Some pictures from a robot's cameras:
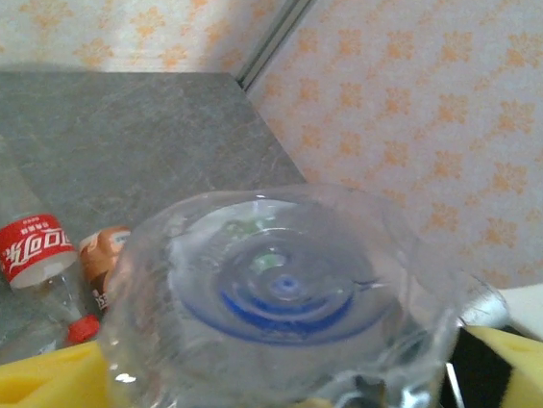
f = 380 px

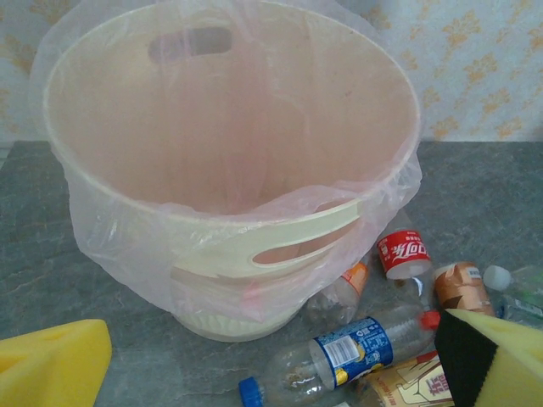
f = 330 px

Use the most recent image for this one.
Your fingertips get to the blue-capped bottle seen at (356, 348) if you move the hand 94mm to the right, 229mm down and 192mm forward.
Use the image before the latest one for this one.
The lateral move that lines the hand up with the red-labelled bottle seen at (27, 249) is 244mm to the left.
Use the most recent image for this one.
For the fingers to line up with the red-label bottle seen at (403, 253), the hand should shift 176mm to the right.
